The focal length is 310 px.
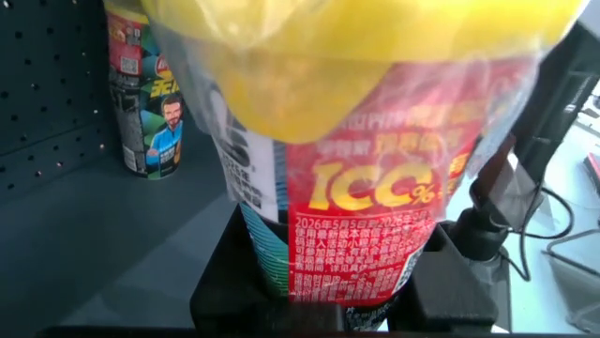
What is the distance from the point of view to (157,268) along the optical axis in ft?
1.005

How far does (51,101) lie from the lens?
12.14 inches

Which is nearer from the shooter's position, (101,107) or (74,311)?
(74,311)

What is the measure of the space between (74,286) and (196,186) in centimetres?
17.0

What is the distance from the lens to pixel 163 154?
1.227 feet

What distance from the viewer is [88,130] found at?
1.178 feet

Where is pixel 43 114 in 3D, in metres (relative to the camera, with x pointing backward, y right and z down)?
(-0.308, -0.262, -0.059)

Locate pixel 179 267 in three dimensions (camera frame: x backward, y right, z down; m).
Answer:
(-0.314, -0.125, 0.098)

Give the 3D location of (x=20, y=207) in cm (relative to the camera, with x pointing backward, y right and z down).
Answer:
(-30.8, -28.6, 3.6)

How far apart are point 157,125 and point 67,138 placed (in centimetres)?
10.2

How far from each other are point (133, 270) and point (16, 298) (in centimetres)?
8.6

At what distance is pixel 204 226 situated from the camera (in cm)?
36.1

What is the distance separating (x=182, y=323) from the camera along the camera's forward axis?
27.2cm

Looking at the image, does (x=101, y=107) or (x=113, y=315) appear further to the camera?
(x=101, y=107)

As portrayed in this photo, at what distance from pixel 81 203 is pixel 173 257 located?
0.122 meters

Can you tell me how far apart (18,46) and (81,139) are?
0.117 metres

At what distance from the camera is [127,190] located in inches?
14.36

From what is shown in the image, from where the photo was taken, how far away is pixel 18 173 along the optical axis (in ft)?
1.032

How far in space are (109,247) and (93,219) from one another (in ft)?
0.137

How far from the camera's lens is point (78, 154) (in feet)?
1.185
